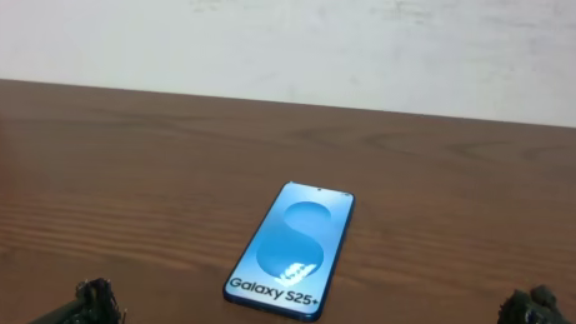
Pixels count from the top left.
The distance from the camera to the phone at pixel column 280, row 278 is 30.9 centimeters.
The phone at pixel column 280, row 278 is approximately 7.3 centimeters in width.
